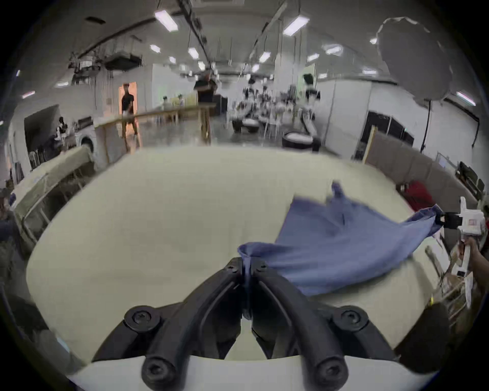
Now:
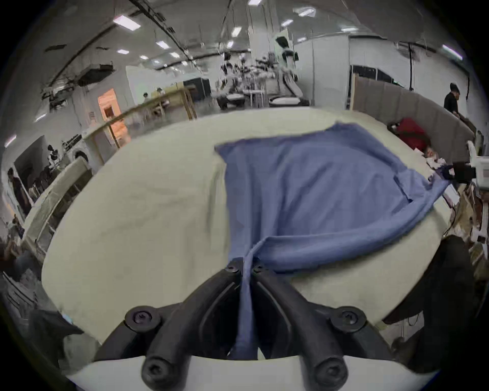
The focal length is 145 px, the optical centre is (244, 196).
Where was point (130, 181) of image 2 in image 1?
[135, 211]
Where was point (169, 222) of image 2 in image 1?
[186, 292]
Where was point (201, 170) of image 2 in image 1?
[220, 230]
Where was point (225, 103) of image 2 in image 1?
[239, 127]
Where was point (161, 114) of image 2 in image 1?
[174, 120]
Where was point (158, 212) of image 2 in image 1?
[171, 275]
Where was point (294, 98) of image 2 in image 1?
[308, 137]
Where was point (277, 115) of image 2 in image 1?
[296, 164]
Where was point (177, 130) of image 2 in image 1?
[192, 155]
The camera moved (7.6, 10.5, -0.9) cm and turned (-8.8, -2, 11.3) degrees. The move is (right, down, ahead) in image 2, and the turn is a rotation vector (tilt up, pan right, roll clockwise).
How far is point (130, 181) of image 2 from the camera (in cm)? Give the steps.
Same point in image 1: (135, 211)
Lens distortion: too large to triangulate
Estimated depth ≈ 39.5 cm
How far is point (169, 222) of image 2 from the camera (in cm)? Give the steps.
Same point in image 1: (186, 292)
Lens distortion: too large to triangulate
Estimated depth ≈ 24.4 cm
